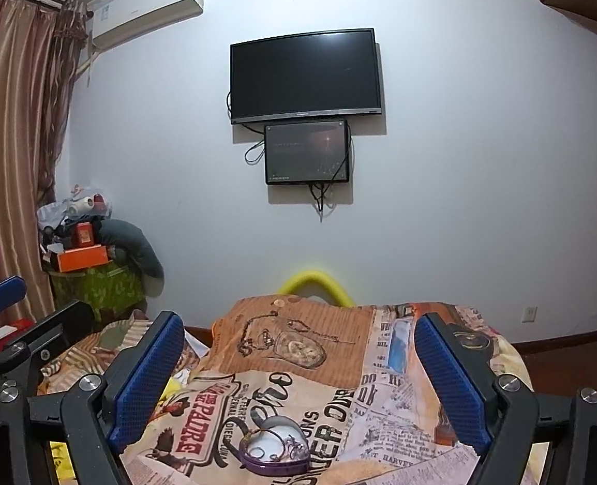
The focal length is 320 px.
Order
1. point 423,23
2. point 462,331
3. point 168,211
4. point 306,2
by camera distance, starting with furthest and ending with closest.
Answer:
1. point 168,211
2. point 306,2
3. point 423,23
4. point 462,331

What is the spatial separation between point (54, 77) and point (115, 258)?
1378mm

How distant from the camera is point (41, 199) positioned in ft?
5.30

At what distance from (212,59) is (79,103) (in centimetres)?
113.8

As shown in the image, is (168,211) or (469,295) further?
(168,211)

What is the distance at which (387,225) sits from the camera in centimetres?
149.2

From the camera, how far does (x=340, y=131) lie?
1.38m

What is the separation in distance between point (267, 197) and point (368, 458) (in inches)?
53.56

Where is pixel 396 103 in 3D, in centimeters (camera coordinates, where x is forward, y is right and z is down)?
(137.1, 46.6, -65.8)

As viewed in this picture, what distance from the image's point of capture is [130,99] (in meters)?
1.65

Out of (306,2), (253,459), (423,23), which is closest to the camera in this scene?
(253,459)

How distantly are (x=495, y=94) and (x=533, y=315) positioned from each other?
1.21 metres

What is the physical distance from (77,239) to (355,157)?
1462mm

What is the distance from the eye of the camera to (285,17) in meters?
1.38

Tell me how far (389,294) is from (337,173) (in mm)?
654

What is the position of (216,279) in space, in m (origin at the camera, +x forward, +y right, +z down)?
(1.737, -0.456, 0.210)

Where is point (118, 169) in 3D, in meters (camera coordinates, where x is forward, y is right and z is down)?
(1.751, -1.133, -0.451)

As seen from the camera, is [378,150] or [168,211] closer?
[378,150]

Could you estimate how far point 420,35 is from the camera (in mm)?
1267

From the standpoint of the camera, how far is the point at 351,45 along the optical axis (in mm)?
1289

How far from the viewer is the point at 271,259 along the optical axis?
1649 mm

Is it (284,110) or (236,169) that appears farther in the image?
(236,169)

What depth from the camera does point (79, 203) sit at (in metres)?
1.50
